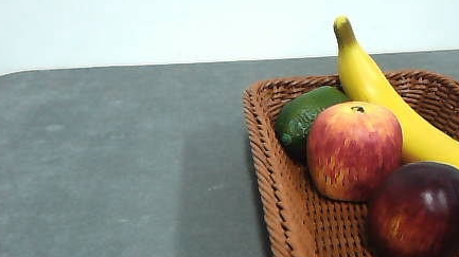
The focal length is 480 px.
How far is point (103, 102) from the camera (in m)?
0.58
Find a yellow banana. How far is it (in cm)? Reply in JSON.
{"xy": [365, 81], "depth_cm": 41.1}
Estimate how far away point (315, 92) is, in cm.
41.3
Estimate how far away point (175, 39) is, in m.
0.69
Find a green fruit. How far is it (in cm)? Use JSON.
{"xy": [301, 111], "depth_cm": 39.5}
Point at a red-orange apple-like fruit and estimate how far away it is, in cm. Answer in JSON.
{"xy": [355, 140], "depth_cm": 32.8}
